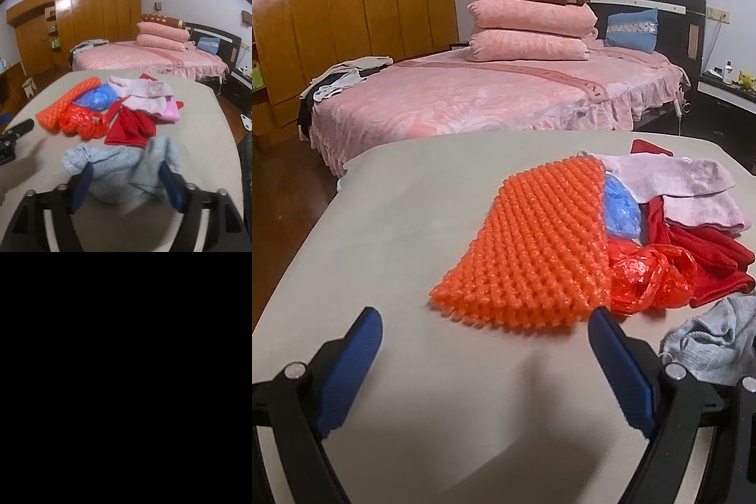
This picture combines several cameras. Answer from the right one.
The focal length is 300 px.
[request] By what amount is pixel [649, 116] deeper than pixel [703, 334]? Tell me briefly.
[reply] The extra depth of pixel [649, 116] over pixel [703, 334] is 41.8 inches.
[request] Farther one, the orange bubble-textured sheet at pixel [532, 245] or pixel [414, 231]? Answer in a sentence.
[reply] Between the orange bubble-textured sheet at pixel [532, 245] and pixel [414, 231], the one lying at greater depth is pixel [414, 231].
[request] Distance between the orange bubble-textured sheet at pixel [532, 245] and pixel [333, 101] please
Answer in a sentence.
[reply] A string stretched from the orange bubble-textured sheet at pixel [532, 245] to pixel [333, 101] would measure 50.5 inches.
[request] What's the range from the camera to pixel [493, 310]? Tell me briefly.
[reply] From the lens, pixel [493, 310] is about 6.6 inches away.
[request] Order pixel [333, 101] and pixel [660, 108] by distance to the camera: which is closest? Answer in a sentence.
[reply] Of pixel [333, 101] and pixel [660, 108], the shallower in depth is pixel [333, 101].
[request] How far does the camera sit from pixel [473, 382]? Answer in a sentence.
[reply] Relative to the camera, pixel [473, 382] sits at a depth of 6.2 inches.
